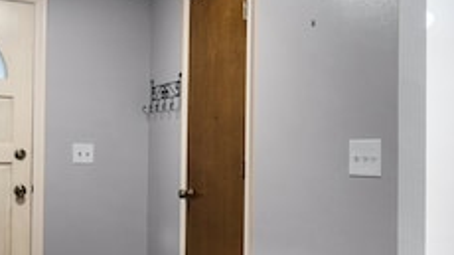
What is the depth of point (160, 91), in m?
3.658
